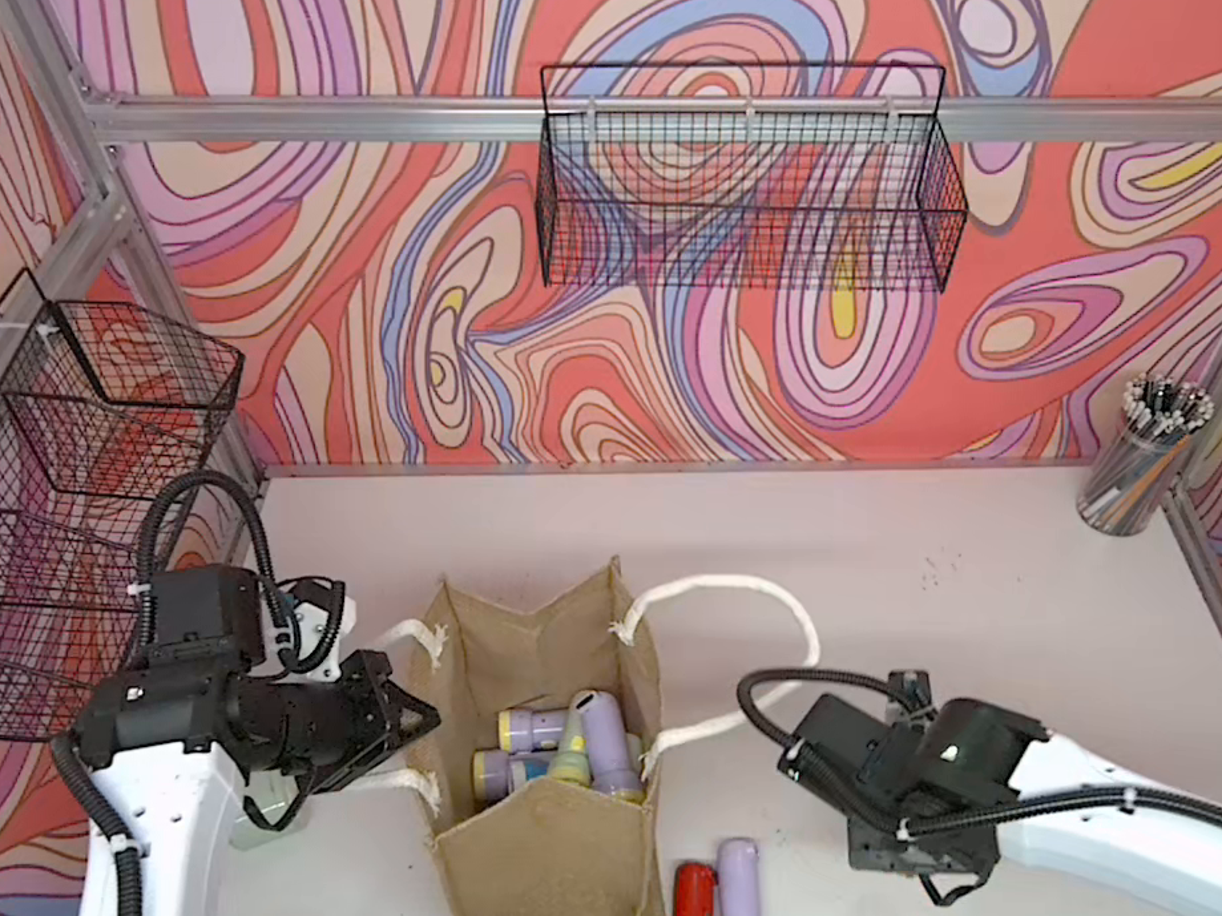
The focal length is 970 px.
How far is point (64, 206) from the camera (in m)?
0.907
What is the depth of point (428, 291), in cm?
107.2
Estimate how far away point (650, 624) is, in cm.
79.5
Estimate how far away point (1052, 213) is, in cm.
101.1
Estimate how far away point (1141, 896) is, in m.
0.505
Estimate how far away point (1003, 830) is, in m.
0.525
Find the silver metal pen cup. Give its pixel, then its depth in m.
(1161, 416), 1.030 m
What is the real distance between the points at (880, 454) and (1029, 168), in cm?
38.7
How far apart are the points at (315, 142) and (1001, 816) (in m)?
0.862
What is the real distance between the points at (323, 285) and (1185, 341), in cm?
97.8
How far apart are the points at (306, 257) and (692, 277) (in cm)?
41.2
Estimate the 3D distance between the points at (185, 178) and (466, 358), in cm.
32.9
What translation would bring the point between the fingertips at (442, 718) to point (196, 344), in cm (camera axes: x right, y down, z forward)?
-23.9, -31.2, 9.7
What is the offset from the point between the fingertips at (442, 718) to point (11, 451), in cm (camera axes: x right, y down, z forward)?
-35.1, -21.0, 2.4
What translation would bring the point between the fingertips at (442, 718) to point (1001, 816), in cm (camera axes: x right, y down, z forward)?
35.5, 1.5, -23.6
